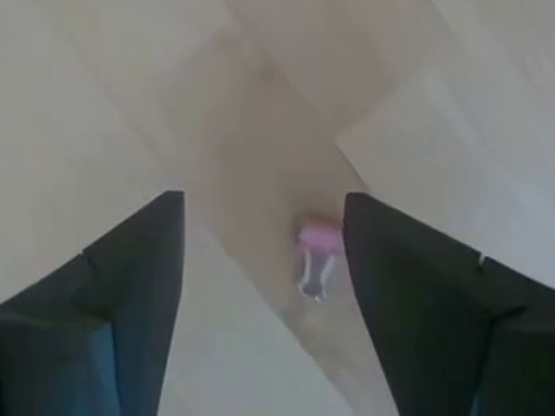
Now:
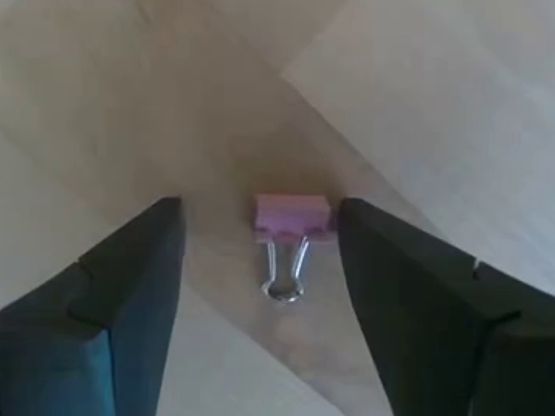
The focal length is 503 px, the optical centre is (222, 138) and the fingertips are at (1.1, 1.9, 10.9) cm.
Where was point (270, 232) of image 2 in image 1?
[308, 244]
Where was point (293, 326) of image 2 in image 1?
[315, 318]
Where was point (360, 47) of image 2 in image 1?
[389, 133]
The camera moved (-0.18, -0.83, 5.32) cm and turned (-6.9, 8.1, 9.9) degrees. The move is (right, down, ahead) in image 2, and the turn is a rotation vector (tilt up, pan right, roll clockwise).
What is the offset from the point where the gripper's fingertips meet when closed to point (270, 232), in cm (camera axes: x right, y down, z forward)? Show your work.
Same point in image 1: (308, 244)
Lens distortion: small
With the camera's turn undone = (308, 244) rotated by (6.9, -8.1, -9.9) degrees = (247, 171)
Disparity in y = 171 - 232 = -61 px
Pixels from centre = 171 - 138 = 33 px
Depth = (focal length * move down - pixels from centre * move ahead) / disparity = (503 * (-0.83) - 33 * 5.32) / (-61) = (-417.49 - 175.56) / (-61) = -593.05 / (-61) = 9.7 cm
Right of the camera = (x - centre x) * depth / focal length = (270 - 222) * 9.7 / 503 = 0.9 cm
Down from the camera = (y - centre y) * depth / focal length = (232 - 138) * 9.7 / 503 = 1.8 cm
From the fingertips = (right, down, depth) - fingertips = (0.9, 1.8, 9.7) - (1.1, 1.9, 10.9) = (-0.2, -0.1, -1.2) cm
Is that point where the fingertips would close? yes
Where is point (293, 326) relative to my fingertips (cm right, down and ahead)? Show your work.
Same point in image 1: (315, 318)
Lens distortion: small
With the camera's turn undone = (315, 318) rotated by (6.9, -8.1, -9.9) degrees = (264, 238)
Disparity in y = 238 - 326 = -88 px
Pixels from centre = 238 - 138 = 100 px
Depth = (focal length * move down - pixels from centre * move ahead) / disparity = (503 * (-0.83) - 100 * 5.32) / (-88) = (-417.49 - 532) / (-88) = -949.49 / (-88) = 10.8 cm
Right of the camera = (x - centre x) * depth / focal length = (293 - 222) * 10.8 / 503 = 1.5 cm
Down from the camera = (y - centre y) * depth / focal length = (326 - 138) * 10.8 / 503 = 4.0 cm
From the fingertips = (right, down, depth) - fingertips = (1.5, 4.0, 10.8) - (1.1, 1.9, 10.9) = (0.4, 2.1, -0.1) cm
Is that point where the fingertips would close? no
